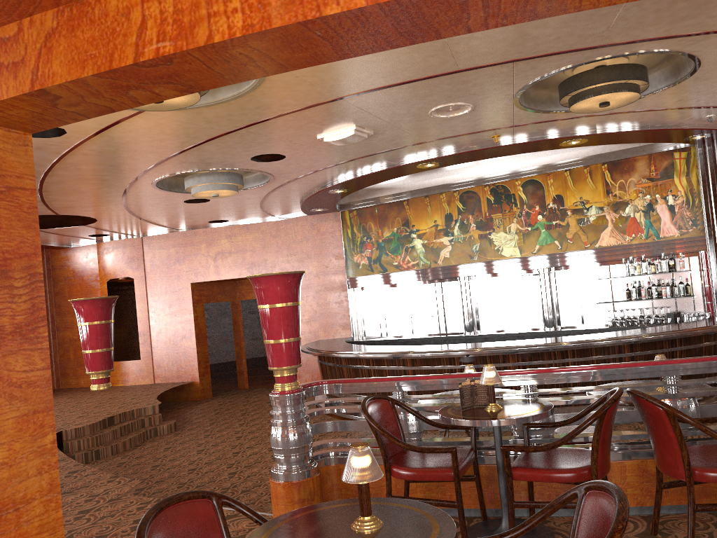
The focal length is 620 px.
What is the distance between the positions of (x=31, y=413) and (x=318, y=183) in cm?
778

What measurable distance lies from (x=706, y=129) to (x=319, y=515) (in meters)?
8.06

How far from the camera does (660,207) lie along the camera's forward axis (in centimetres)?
934

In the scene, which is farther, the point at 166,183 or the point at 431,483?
the point at 166,183

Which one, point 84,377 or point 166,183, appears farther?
point 84,377

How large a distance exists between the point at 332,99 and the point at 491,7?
4287 mm

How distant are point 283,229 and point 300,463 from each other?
30.1ft

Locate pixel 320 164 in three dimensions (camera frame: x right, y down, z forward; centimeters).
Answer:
(-50, -149, 817)

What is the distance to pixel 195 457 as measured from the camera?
310 inches

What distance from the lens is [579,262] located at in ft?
32.7

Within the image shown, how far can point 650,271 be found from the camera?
31.2 ft

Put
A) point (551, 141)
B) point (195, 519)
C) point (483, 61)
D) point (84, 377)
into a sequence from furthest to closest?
point (84, 377)
point (551, 141)
point (483, 61)
point (195, 519)

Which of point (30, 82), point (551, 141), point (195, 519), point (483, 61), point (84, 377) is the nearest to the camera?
point (30, 82)

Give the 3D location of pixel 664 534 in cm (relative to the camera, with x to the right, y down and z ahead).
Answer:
(164, 137, 332)

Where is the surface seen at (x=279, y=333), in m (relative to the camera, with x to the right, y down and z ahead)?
(-0.50, 0.36, 3.94)

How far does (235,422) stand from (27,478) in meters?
8.34

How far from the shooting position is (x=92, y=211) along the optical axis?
10047 mm

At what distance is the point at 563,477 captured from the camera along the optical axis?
3.13 metres

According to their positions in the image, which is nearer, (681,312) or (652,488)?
(652,488)

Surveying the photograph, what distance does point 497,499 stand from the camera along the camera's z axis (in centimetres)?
381

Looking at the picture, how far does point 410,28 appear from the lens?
4.89ft

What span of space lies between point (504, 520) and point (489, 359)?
174 inches

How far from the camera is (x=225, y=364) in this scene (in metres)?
21.3
